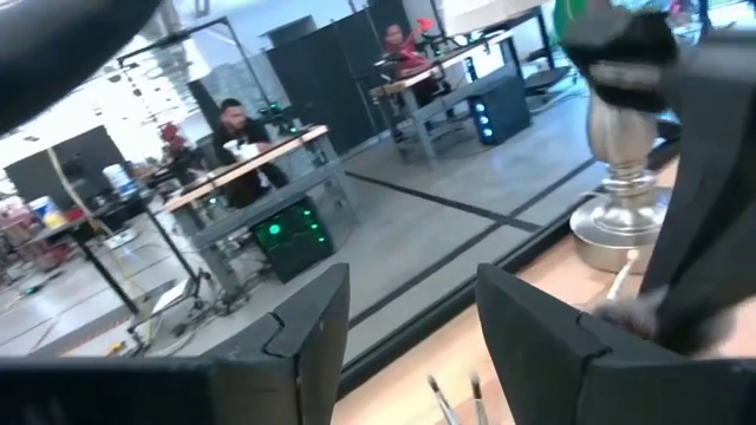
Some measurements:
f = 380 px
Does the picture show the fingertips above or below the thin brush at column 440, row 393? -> above
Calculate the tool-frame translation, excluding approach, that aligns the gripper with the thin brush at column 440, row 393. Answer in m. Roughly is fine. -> right by 0.04 meters / down by 0.21 meters
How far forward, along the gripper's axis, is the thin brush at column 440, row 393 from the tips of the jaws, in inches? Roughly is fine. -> 7 inches
